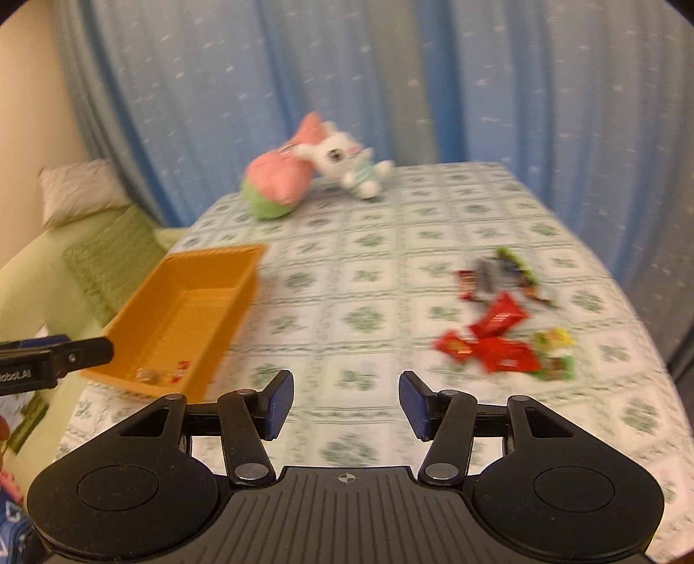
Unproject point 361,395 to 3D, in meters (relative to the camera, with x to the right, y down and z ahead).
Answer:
(0.016, 0.096, 0.322)

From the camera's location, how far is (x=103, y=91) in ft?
2.968

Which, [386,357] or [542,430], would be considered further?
[386,357]

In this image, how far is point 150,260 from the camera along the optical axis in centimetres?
119.9

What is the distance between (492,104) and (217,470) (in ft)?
3.089

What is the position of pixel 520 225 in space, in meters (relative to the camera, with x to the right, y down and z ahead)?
(0.301, -0.129, 0.494)

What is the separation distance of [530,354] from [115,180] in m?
1.651

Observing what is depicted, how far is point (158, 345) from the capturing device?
0.436 metres

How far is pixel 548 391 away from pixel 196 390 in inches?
14.63

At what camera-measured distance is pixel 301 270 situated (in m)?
0.510

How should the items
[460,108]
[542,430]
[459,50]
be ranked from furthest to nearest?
[460,108]
[459,50]
[542,430]

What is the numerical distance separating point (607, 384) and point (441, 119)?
76.8 centimetres

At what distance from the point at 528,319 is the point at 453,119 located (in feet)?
2.182

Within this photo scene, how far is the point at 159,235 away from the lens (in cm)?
126.9

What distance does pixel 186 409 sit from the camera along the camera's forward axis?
0.082m

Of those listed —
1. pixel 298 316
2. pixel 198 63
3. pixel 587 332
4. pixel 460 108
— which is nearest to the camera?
pixel 587 332

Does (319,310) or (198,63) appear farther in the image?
(198,63)

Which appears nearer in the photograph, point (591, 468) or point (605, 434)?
point (591, 468)

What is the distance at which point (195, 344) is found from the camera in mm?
424

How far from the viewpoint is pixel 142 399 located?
35.8cm

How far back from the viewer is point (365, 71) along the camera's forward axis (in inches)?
29.08

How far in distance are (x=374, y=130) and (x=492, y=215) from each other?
0.500m

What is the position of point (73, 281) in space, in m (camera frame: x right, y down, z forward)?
(-1.153, -0.080, 1.012)
